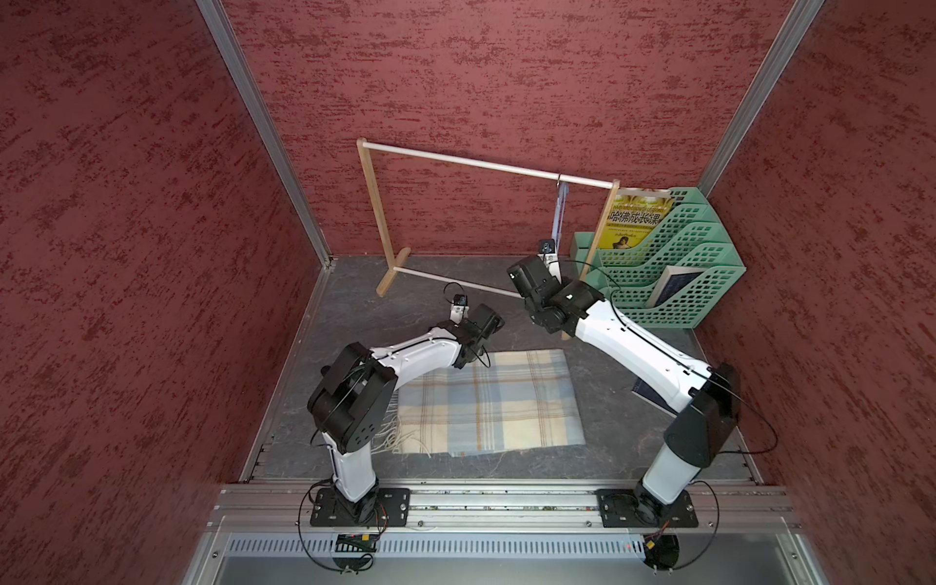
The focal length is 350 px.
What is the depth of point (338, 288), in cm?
115.9
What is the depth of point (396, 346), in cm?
56.1
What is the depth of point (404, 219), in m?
1.149
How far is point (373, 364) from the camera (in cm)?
51.5
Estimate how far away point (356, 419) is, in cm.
47.4
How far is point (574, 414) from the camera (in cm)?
87.5
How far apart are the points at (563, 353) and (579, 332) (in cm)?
44.6
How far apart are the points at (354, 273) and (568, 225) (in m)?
0.734
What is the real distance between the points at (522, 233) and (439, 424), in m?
0.664
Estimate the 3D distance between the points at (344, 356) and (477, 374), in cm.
48.8
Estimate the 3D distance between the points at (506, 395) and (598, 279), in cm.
48.8
